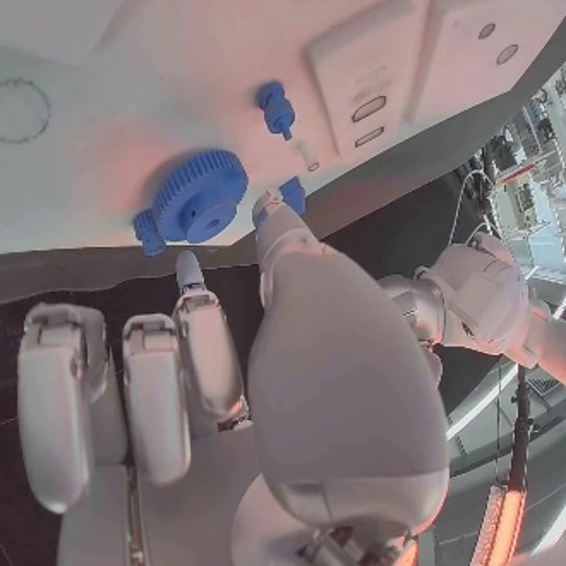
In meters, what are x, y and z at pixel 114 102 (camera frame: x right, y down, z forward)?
(-0.059, -0.053, 0.059)

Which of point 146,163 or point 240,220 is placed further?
point 240,220

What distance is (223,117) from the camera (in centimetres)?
9.9

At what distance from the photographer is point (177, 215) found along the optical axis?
0.400 feet

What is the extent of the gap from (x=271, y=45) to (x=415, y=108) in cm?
12.9

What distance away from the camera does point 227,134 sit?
4.39 inches

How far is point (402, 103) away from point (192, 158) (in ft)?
0.47

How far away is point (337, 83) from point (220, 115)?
58 mm

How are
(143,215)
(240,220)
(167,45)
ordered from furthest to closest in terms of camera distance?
1. (240,220)
2. (143,215)
3. (167,45)

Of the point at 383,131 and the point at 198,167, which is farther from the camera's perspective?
the point at 383,131

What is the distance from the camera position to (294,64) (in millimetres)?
86

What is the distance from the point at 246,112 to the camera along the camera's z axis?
103mm

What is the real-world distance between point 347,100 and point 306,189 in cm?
13.4

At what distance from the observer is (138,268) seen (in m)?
0.23

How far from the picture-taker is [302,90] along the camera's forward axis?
10.4 cm

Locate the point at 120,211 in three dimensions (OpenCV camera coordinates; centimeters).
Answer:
(-10.0, -3.7, 12.0)

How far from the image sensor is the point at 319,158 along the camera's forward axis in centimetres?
18.6

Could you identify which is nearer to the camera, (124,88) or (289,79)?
(124,88)

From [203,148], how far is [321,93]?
6.6 cm

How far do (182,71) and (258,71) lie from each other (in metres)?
0.03

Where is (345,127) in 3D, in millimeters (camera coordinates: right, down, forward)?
(43, -82, 139)

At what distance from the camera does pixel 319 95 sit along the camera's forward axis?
0.11m

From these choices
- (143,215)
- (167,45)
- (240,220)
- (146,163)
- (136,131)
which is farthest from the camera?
(240,220)
